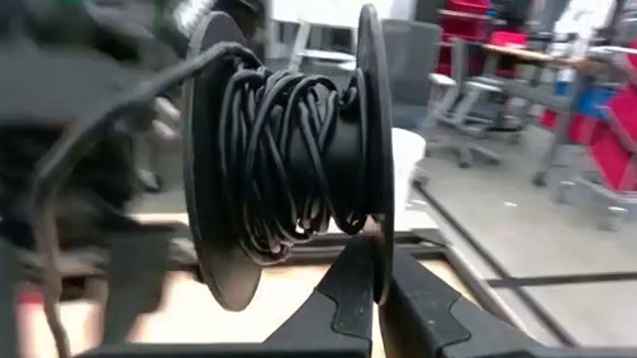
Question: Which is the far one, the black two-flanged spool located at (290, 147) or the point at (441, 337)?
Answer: the black two-flanged spool located at (290, 147)

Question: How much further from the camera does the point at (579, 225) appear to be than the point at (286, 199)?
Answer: about 8.1 ft

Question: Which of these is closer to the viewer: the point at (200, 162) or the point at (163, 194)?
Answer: the point at (200, 162)

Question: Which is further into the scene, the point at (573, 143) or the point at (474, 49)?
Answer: the point at (474, 49)

